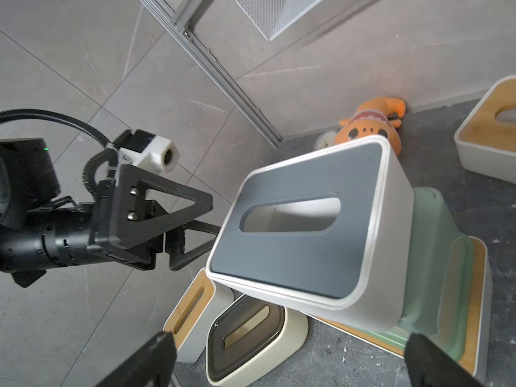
distance from camera to the white grey-lidded box at (309, 249)? In millimetres, please. Answer in JSON. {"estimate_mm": 169}
Is the white grey-lidded box at (309, 249) located at the right of the gripper, in this picture? Answer in JSON. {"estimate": true}
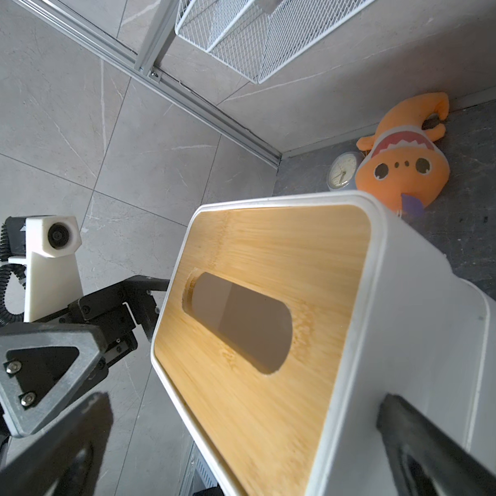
distance from camera to the orange fish toy? In millimetres, please. Answer in JSON. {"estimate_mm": 393}
Is the orange fish toy located at the right of the gripper, in this picture? Answer in JSON. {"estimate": true}
